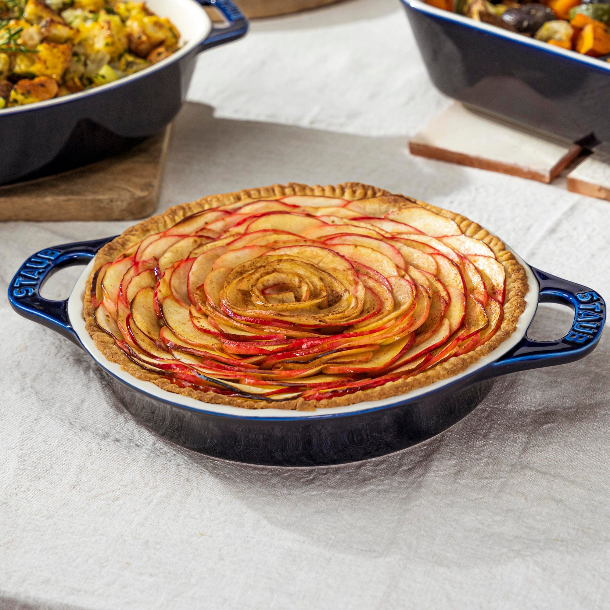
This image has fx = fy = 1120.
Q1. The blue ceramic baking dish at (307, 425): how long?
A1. It's about 29.7 cm long.

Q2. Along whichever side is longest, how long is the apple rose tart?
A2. My estimate is 24.1 cm.

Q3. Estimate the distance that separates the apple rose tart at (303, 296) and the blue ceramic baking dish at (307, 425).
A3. About 8.8 cm.

